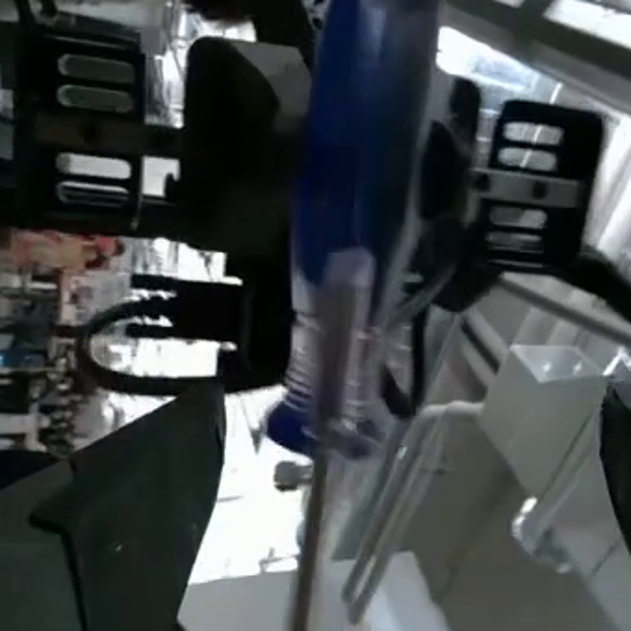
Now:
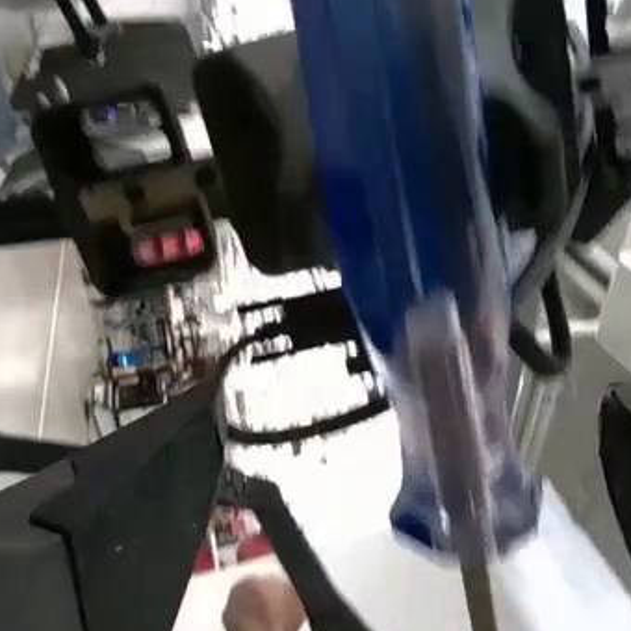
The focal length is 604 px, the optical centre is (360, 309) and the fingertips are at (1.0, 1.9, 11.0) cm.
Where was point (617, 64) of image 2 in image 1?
[504, 171]
